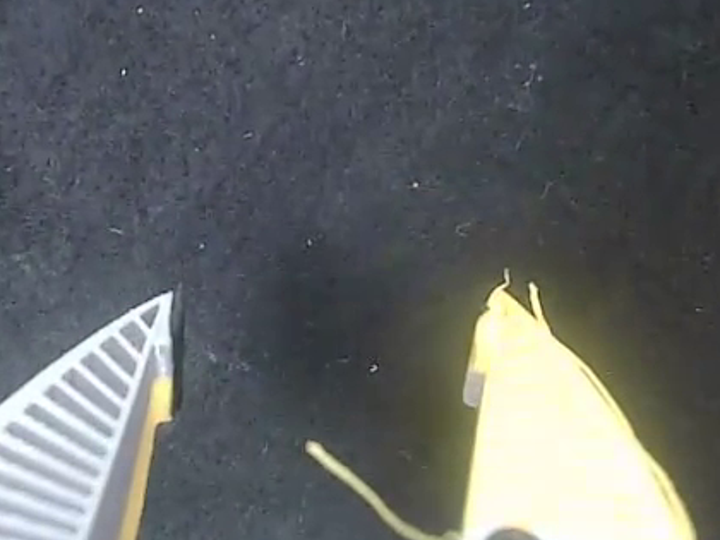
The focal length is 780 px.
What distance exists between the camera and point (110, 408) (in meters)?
0.100

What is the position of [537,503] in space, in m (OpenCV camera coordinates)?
(0.019, 0.025, 0.089)

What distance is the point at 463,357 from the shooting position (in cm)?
16.6

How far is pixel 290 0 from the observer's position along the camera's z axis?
0.150 metres

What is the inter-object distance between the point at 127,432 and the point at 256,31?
0.085 meters

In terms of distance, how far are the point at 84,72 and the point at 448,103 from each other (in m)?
0.073

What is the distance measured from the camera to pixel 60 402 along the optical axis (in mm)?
98

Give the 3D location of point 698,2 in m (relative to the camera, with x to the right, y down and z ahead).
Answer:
(0.067, -0.053, 0.161)

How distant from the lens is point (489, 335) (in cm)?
12.2

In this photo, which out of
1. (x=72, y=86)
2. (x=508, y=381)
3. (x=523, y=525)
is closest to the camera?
(x=523, y=525)

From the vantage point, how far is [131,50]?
0.481 feet

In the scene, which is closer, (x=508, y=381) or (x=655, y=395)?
(x=508, y=381)

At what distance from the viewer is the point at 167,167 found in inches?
5.96

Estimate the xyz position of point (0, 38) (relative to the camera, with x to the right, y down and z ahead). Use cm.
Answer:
(-7.0, -4.5, 14.3)

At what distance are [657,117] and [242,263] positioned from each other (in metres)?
0.088

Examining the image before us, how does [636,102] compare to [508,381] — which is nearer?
[508,381]

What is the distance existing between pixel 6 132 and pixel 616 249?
0.125 m

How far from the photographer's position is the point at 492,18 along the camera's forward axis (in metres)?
0.156

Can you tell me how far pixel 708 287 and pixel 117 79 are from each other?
127mm

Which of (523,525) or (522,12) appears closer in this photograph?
(523,525)

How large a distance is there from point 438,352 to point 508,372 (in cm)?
5.3

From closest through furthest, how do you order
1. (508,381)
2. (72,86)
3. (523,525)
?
(523,525) → (508,381) → (72,86)

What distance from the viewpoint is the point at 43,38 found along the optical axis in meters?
0.144
